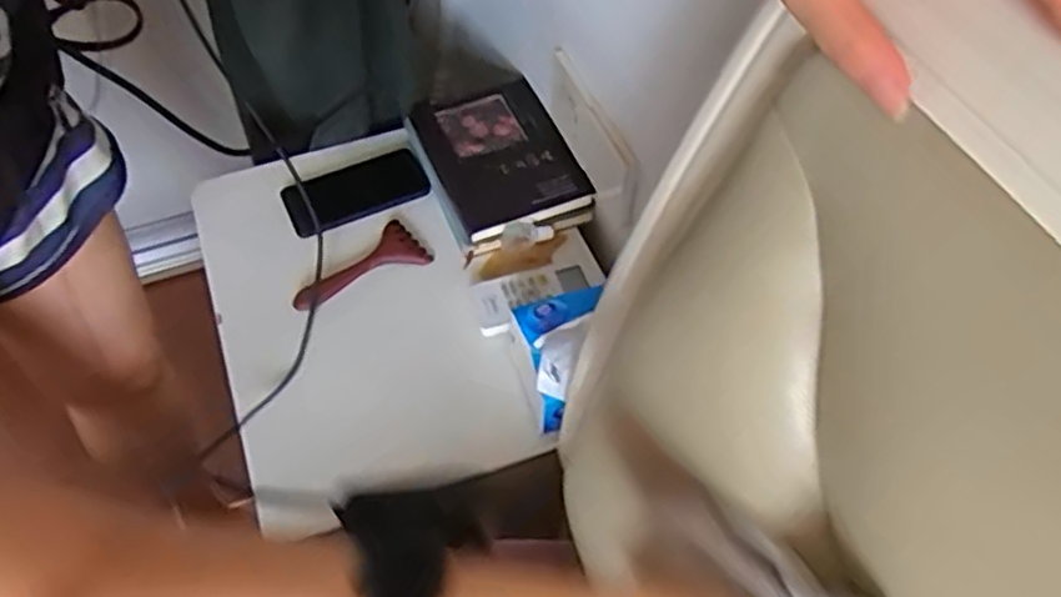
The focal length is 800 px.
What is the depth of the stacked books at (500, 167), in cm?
88.5
